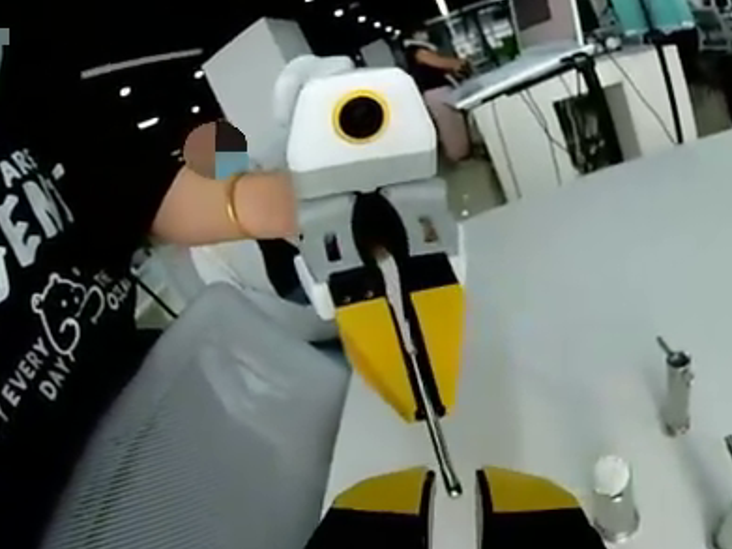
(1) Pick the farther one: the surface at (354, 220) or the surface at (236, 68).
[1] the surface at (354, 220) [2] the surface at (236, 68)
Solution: [2]
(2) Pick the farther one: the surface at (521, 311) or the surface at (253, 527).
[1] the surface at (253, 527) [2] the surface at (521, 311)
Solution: [2]
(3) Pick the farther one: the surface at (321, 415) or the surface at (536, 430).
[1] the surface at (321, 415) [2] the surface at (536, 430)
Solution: [1]
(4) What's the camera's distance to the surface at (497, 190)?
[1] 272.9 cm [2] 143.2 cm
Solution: [1]
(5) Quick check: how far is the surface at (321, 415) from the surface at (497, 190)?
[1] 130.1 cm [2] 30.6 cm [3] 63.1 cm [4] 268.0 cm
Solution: [4]
